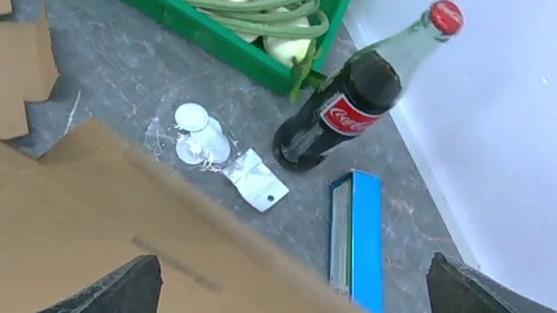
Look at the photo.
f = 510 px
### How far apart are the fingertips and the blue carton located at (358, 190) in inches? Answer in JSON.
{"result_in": 17}

